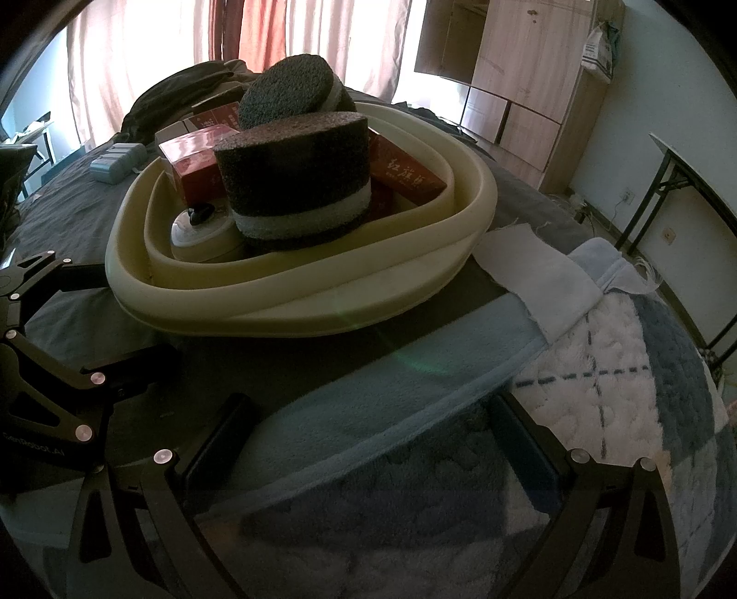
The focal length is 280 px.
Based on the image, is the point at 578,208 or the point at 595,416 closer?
the point at 595,416

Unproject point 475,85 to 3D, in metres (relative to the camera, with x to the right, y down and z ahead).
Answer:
(0.716, -1.574, 1.513)

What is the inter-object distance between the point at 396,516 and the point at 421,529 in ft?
0.04

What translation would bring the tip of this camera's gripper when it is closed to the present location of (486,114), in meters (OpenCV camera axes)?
(0.773, -1.374, 1.440)

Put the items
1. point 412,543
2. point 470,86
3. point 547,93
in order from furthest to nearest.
point 470,86 > point 547,93 > point 412,543

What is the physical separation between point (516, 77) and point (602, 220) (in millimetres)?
1089

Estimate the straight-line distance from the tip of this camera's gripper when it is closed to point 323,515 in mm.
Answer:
61

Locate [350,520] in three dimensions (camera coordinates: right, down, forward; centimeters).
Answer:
(-0.9, 7.9, 8.9)

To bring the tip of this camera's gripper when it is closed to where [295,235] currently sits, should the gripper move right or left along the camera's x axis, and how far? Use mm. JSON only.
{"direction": "left", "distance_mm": 32}

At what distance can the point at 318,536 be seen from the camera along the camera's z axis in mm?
83

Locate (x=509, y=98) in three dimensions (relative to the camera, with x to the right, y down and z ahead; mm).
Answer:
(865, -1341, 1341)

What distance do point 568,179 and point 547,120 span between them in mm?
493

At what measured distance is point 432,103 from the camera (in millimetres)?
1964

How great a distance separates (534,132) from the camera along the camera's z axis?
1315 millimetres

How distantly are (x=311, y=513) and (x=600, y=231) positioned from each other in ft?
6.79

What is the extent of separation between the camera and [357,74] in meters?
1.64

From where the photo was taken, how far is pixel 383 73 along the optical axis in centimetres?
168.7

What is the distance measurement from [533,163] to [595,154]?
51.1 centimetres

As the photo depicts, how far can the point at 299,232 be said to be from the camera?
111 millimetres

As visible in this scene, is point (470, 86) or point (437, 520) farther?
point (470, 86)

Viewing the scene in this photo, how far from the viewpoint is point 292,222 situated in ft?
0.35

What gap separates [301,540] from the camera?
0.268 ft

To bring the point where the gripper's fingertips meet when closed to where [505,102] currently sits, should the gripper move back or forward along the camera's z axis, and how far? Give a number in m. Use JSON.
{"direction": "forward", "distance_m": 1.258}

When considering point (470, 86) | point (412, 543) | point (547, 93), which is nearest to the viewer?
point (412, 543)

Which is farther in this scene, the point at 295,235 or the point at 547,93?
the point at 547,93

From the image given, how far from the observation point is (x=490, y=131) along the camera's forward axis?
5.254 ft

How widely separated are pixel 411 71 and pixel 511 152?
109.0 cm
